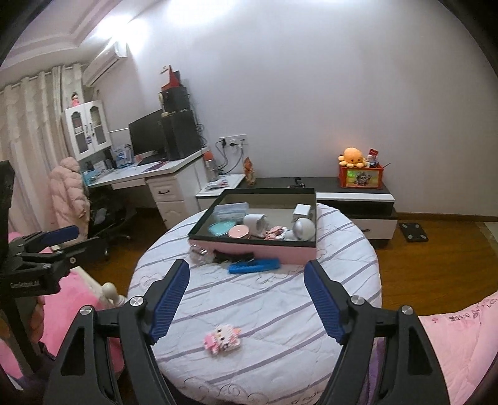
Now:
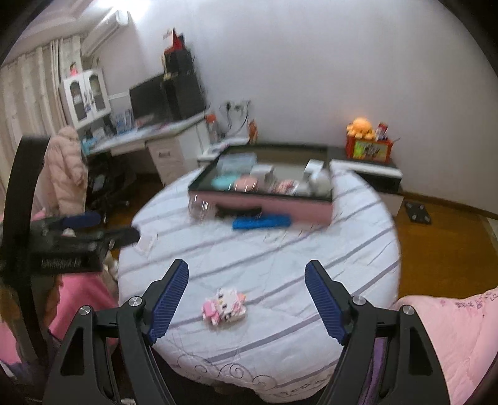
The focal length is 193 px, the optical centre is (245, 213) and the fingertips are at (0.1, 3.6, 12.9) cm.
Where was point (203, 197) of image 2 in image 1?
[201, 244]
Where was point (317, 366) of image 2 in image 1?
[302, 385]
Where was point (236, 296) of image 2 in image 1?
[232, 330]
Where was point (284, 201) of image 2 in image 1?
[274, 246]
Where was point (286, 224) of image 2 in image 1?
[275, 267]
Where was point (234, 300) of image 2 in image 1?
[230, 333]
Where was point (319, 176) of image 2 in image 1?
[304, 222]
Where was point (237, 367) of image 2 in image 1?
[234, 386]
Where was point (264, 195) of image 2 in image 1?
[255, 241]
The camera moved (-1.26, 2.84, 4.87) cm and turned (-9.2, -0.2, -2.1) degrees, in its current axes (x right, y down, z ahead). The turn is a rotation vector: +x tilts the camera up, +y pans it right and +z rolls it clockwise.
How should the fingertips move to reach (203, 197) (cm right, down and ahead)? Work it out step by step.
In image 1: (201, 244)
Lens distortion: too large to triangulate
Estimated depth ~ 37.1 cm
Right of the camera ~ -8.4 cm
Down from the camera ~ -3.2 cm
Offset = (right, down, depth) - fingertips = (-8.4, -3.2, 37.1) - (0.1, 3.6, 12.9) = (-8.5, -6.8, 24.2) cm
Between the fingers? no
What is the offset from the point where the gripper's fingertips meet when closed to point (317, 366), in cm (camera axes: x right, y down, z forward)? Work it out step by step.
In image 1: (302, 385)
Lens distortion: too large to triangulate
Estimated depth ~ 15.0 cm
Right of the camera ~ 7.9 cm
Down from the camera ~ 16.8 cm
Offset = (right, down, depth) - fingertips = (7.9, 16.8, 15.0) - (0.1, 3.6, 12.9) = (7.8, 13.2, 2.1) cm
Between the fingers? no
